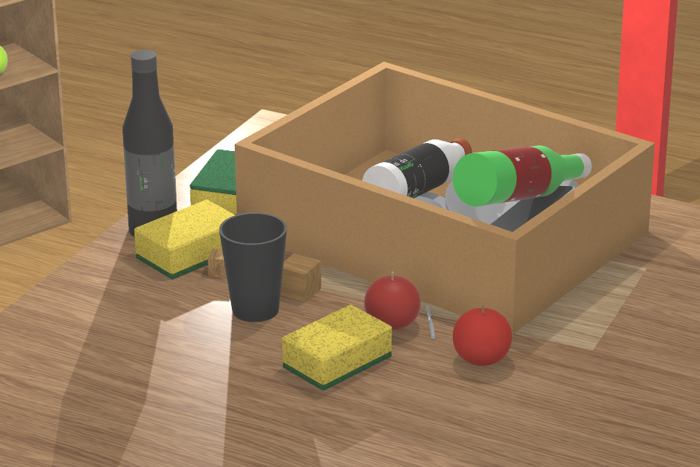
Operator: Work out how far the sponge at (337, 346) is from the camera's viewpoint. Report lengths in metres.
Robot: around 2.26 m
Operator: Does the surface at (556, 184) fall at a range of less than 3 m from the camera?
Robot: yes
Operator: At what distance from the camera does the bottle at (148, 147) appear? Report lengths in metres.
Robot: around 2.49 m
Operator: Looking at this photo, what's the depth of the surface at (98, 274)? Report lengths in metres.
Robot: around 2.48 m
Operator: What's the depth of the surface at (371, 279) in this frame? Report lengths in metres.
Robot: around 2.46 m
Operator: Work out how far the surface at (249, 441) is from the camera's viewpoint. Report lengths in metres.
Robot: around 2.17 m
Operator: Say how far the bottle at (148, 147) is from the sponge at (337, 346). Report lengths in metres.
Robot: around 0.39 m
